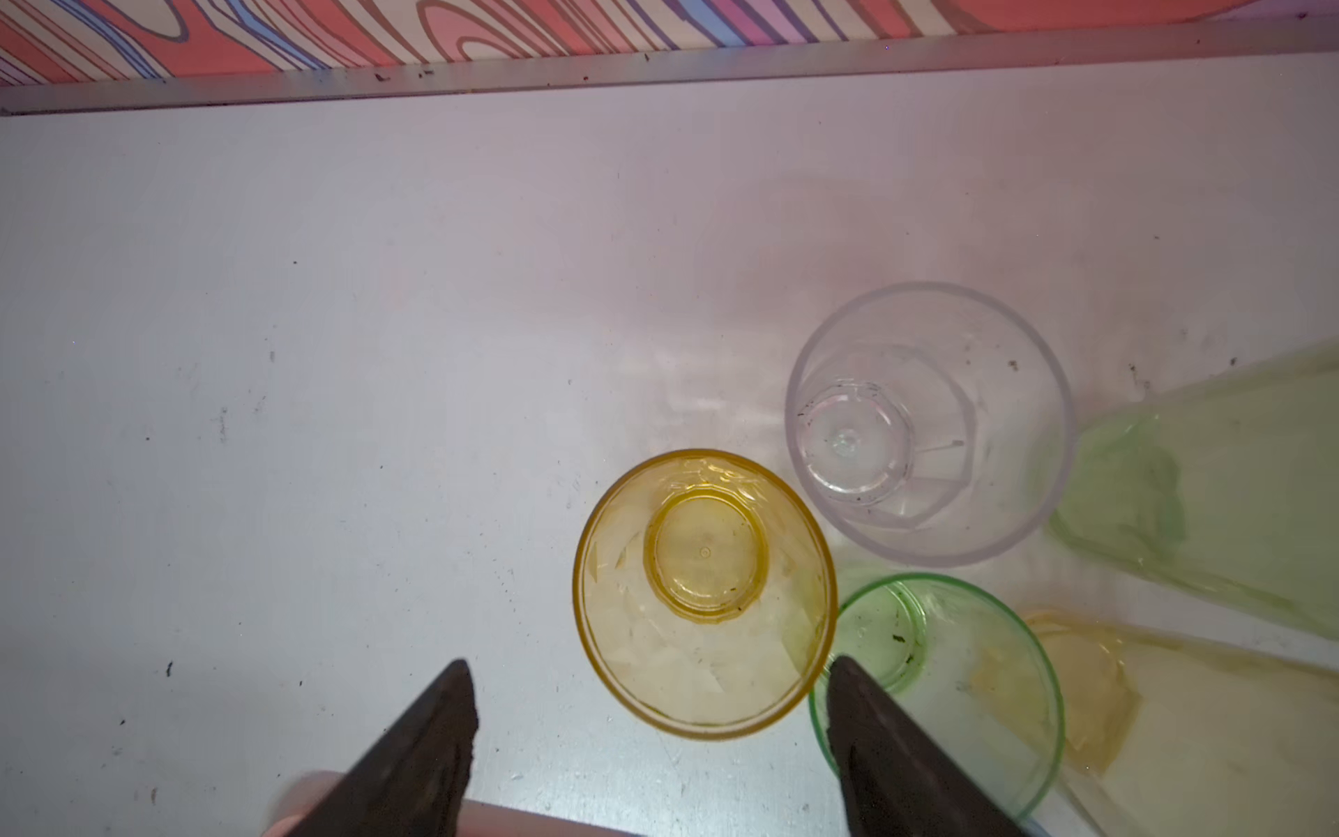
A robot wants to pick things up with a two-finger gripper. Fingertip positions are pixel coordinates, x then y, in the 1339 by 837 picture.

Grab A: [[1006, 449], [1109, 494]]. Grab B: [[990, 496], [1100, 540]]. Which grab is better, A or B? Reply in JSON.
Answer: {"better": "A", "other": "slips"}

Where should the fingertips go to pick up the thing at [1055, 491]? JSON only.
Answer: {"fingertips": [[1020, 461], [1089, 494]]}

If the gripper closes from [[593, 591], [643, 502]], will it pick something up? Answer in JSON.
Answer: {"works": false, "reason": "too_narrow"}

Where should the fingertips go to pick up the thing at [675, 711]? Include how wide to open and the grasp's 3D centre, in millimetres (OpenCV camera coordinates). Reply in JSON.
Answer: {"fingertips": [[573, 534], [665, 561]], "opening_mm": 39, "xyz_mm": [-12, 49, 189]}

